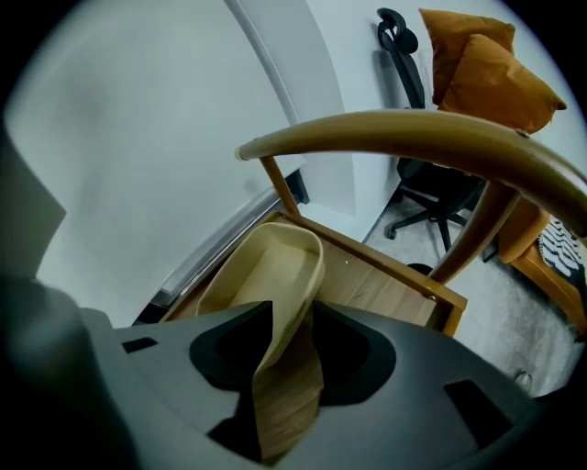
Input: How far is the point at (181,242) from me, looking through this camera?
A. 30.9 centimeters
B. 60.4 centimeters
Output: A
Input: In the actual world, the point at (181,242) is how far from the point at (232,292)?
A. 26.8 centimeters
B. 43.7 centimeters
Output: A
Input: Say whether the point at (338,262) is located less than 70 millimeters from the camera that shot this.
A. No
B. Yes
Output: A
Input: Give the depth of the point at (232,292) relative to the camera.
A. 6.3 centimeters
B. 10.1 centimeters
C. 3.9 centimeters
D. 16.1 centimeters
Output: D
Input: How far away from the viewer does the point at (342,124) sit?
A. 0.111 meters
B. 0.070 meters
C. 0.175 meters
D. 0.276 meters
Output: B
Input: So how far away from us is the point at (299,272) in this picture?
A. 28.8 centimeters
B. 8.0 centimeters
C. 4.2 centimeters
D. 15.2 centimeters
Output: D
